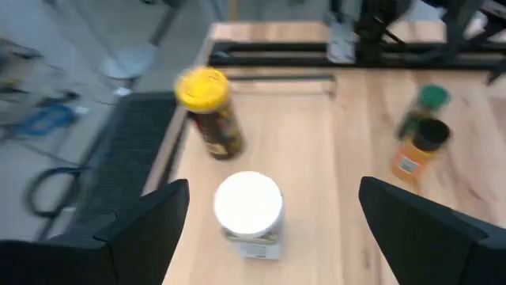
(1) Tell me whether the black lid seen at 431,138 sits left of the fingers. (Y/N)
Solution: N
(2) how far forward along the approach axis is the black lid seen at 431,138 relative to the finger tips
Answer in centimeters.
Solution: Depth-wise, along the approach, the black lid seen at 431,138 lies in front of the fingers by 23.0 cm.
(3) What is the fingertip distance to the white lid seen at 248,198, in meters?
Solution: The distance separating the white lid seen at 248,198 from the fingertips is 0.072 m.
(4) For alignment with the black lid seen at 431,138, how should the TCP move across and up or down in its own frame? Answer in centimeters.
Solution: The sideways and vertical offset from the gripper's axis to the black lid seen at 431,138 is 22.7 cm to the right and 5.3 cm down.
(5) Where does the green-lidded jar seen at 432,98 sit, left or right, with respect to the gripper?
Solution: Measured against the claw, the green-lidded jar seen at 432,98 lies right.
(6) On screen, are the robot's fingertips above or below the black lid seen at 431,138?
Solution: The robot's fingertips appear below the black lid seen at 431,138 in the frame.
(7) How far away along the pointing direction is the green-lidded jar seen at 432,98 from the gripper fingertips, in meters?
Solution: Only counting the approach direction, the green-lidded jar seen at 432,98 is forward of the fingertip plane by 0.289 m.
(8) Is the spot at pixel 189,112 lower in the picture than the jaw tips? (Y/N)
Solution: N.
